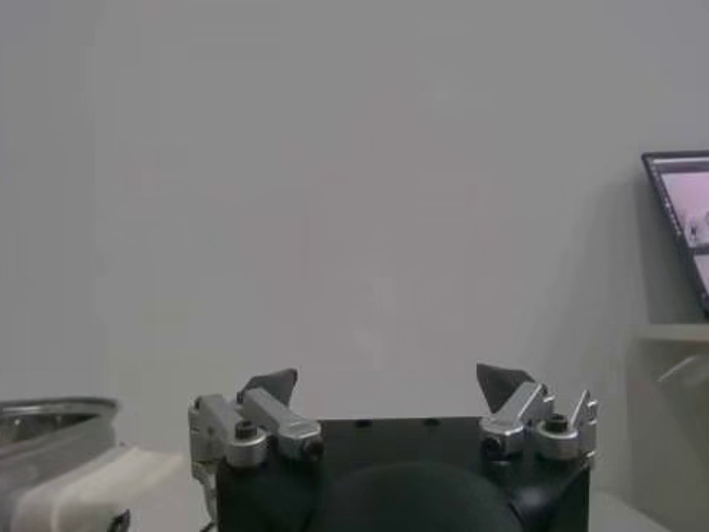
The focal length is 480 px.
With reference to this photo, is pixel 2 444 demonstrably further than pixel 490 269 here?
No

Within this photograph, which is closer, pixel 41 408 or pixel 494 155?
pixel 41 408

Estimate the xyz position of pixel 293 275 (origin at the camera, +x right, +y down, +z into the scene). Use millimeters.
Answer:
(-82, 13, 652)

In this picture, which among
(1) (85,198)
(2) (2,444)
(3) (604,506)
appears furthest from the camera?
(1) (85,198)

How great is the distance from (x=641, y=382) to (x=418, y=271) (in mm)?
359

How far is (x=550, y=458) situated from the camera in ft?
0.482

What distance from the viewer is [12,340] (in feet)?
2.063

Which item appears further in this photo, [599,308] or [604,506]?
[599,308]

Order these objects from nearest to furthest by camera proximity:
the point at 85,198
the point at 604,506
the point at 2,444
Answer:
1. the point at 2,444
2. the point at 604,506
3. the point at 85,198

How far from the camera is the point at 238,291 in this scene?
64.8 centimetres

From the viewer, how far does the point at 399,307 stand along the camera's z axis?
653mm

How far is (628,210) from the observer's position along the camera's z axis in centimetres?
68.5

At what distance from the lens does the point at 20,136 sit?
65.7 centimetres

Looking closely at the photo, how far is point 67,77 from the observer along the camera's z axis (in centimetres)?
67.1

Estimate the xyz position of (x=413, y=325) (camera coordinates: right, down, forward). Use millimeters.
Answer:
(82, 82, 651)

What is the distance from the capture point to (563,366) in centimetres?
65.4

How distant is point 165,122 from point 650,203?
71.0cm

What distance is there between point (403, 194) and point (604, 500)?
0.489m

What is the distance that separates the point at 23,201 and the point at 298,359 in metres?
0.420

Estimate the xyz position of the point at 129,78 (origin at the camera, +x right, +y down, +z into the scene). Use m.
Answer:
(-0.312, -0.259, 0.675)

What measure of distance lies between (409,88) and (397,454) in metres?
0.628

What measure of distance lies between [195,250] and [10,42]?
0.385m

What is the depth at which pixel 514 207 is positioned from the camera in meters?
0.676
